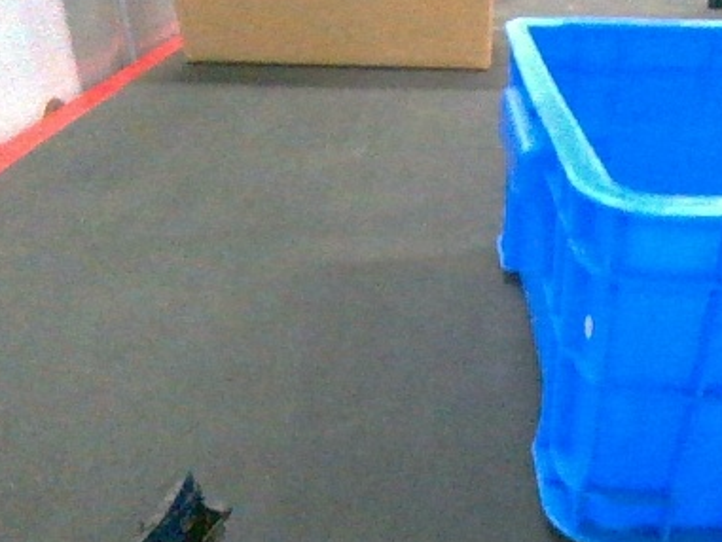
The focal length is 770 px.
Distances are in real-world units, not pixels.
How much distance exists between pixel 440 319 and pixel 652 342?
25.9 cm

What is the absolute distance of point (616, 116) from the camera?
0.531 m

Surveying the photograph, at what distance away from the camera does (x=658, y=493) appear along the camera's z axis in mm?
305

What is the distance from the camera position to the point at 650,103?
525 mm

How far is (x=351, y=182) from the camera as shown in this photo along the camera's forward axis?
0.768 meters

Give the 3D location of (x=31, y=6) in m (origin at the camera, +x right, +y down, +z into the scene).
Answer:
(-0.390, -0.315, 1.003)

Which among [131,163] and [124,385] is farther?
[131,163]

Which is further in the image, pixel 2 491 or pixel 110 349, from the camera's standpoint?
pixel 110 349

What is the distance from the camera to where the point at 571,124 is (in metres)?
0.315

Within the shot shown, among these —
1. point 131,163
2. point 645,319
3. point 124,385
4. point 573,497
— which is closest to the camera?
point 645,319

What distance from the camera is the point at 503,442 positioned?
15.71 inches

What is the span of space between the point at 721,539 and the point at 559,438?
0.084 metres

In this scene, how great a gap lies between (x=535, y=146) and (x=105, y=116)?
0.755 metres

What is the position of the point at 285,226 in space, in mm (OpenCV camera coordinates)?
(-63, -37, 675)

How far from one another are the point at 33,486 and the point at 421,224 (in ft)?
1.243

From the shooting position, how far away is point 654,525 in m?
0.313

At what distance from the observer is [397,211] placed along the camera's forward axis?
27.52 inches

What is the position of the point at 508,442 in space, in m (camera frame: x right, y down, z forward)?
(0.079, 0.092, 0.399)

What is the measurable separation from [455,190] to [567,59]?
0.777 feet

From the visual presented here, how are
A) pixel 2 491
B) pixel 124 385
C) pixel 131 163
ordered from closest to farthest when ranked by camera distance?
pixel 2 491, pixel 124 385, pixel 131 163

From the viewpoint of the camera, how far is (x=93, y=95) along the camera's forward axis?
3.588 feet

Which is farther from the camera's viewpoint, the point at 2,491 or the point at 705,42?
the point at 705,42
